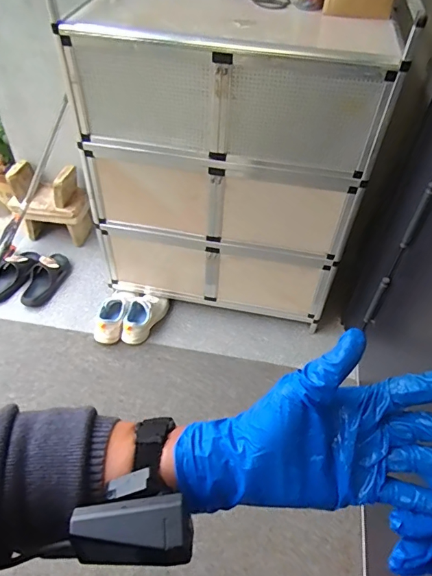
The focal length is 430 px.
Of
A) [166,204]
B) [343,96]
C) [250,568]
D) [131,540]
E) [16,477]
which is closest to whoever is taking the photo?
[131,540]

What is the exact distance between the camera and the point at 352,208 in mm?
1217

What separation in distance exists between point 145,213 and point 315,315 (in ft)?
2.321

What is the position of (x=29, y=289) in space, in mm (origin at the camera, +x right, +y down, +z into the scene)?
(-741, 4, 1718)

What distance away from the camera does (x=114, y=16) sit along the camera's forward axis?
118.9 centimetres

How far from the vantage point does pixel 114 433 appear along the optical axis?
30.0cm

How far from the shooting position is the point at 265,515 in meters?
1.155

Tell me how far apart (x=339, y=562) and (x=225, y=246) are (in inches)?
37.56

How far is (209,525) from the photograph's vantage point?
3.735 feet

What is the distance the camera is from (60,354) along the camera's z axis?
1.565 metres

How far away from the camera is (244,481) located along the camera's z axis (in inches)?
11.19

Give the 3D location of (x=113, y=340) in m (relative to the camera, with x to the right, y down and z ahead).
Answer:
(-0.371, 0.190, 1.561)

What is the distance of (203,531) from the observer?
1.131 metres

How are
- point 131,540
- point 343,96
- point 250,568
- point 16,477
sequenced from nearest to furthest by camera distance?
point 131,540 < point 16,477 < point 343,96 < point 250,568

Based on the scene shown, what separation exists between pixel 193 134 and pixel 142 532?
3.484 feet

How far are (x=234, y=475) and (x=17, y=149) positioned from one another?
1827 millimetres

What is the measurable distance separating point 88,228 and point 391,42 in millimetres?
1307

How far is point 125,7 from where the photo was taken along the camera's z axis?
1.212 metres

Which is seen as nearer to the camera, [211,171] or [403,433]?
[403,433]

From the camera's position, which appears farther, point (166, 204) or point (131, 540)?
point (166, 204)

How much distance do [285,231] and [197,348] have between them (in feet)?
1.841

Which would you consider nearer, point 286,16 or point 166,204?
point 286,16

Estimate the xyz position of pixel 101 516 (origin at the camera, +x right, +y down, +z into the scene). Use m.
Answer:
(-0.066, 0.133, 0.251)
